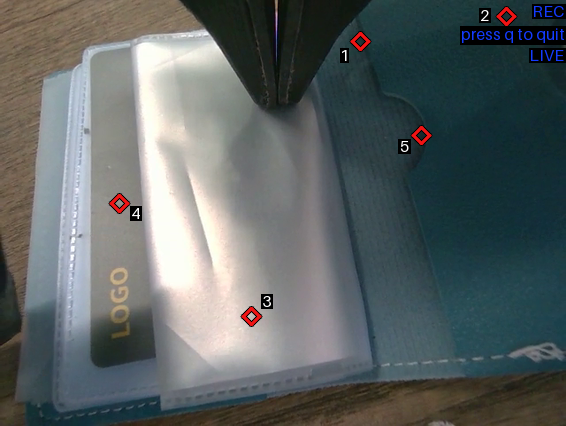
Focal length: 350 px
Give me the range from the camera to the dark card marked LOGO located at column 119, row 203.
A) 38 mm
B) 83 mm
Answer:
B
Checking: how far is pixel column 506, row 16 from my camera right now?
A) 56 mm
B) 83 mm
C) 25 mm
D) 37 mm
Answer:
B
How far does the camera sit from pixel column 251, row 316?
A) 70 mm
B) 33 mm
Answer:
A
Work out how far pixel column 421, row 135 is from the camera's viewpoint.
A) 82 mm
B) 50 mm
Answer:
A
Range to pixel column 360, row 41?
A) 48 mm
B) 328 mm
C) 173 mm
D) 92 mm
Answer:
D
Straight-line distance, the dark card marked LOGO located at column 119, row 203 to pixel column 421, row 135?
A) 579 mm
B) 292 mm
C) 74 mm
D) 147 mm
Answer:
C
